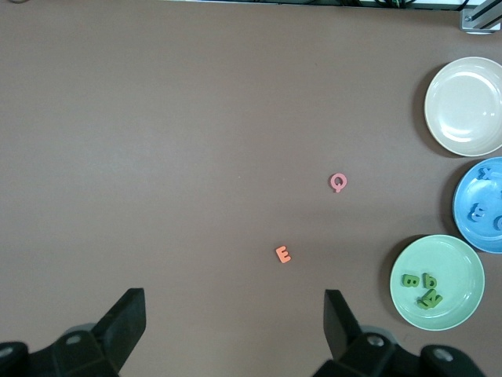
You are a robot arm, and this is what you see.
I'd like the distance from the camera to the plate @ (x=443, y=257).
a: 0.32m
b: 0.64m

b

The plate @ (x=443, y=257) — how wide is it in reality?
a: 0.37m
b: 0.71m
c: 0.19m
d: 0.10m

c

